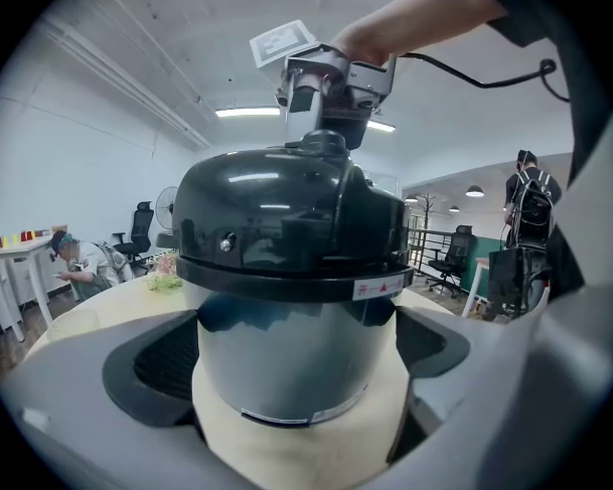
From the camera's viewpoint, the closer of pixel 425,155 and pixel 176,165 is pixel 176,165.
The vector from pixel 425,155 to pixel 267,134 has a length of 4.22 m.
The distance from the camera to pixel 257,130 is 3.27 m.
Relative to the camera, pixel 216,140 sits at a depth of 3.20 m.
Between pixel 178,177 and pixel 172,294, the one lying at greater depth is pixel 178,177.
